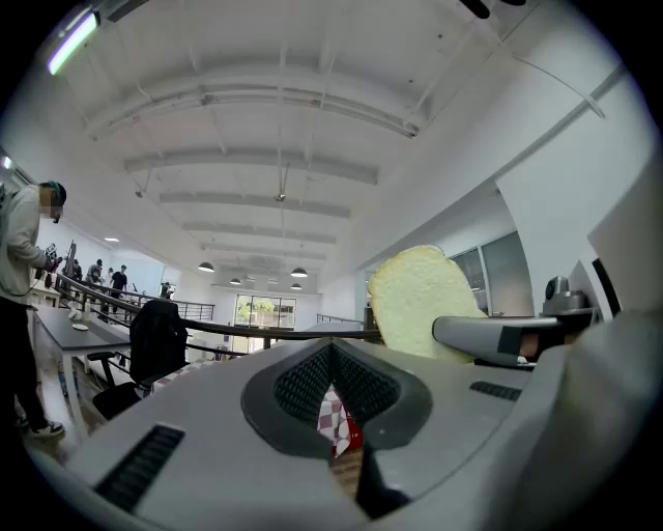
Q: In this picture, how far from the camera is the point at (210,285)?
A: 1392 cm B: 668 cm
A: B
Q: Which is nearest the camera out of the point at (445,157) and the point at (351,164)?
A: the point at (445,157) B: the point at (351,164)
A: A
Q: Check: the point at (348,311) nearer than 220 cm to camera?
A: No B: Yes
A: A
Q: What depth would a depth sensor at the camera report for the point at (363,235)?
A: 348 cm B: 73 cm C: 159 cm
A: A
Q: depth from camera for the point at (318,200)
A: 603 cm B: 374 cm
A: B
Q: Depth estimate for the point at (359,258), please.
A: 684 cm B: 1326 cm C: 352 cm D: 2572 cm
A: C
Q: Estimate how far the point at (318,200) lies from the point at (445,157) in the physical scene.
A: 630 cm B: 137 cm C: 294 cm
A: C
